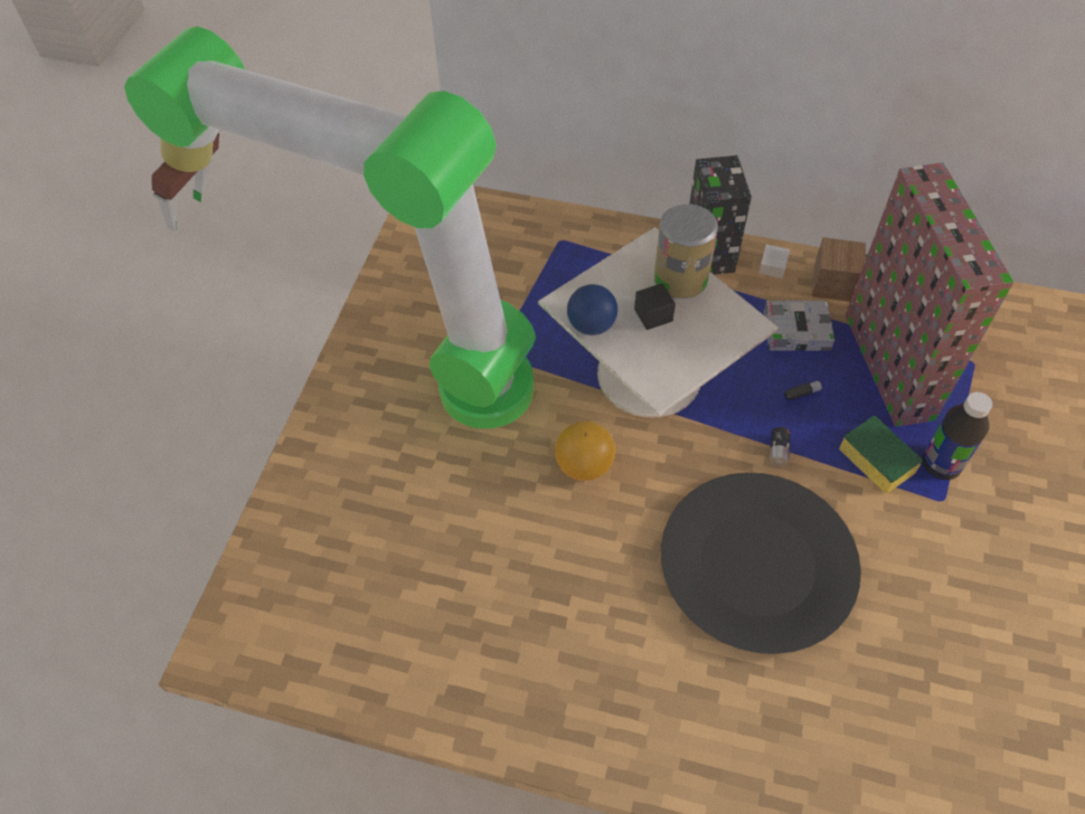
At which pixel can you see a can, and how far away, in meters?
[685,250], 1.257 meters

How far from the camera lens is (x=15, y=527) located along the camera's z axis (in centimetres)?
208.2

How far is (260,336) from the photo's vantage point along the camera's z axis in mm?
2360

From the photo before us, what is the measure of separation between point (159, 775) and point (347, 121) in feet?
4.247

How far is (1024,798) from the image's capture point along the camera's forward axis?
110.9cm

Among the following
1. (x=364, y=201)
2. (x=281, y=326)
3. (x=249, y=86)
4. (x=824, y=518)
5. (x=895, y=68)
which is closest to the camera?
(x=249, y=86)

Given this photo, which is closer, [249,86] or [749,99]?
[249,86]

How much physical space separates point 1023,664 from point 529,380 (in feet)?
2.366

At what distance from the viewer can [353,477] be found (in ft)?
4.446

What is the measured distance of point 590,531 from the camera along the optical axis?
130.4 cm

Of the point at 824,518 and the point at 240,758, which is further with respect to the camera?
the point at 240,758

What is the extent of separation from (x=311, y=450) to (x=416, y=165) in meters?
0.508

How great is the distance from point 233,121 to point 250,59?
195.8 cm

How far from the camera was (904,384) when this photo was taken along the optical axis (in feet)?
4.386

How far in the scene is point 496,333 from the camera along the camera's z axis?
128.8 centimetres

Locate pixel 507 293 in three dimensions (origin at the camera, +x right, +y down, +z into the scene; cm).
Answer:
(-5.4, -17.6, 153.6)

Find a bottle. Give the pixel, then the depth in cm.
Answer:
(957, 437), 125.8 cm

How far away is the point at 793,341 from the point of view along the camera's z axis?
1445mm

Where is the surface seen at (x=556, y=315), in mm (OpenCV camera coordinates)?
(19, -123, 1328)
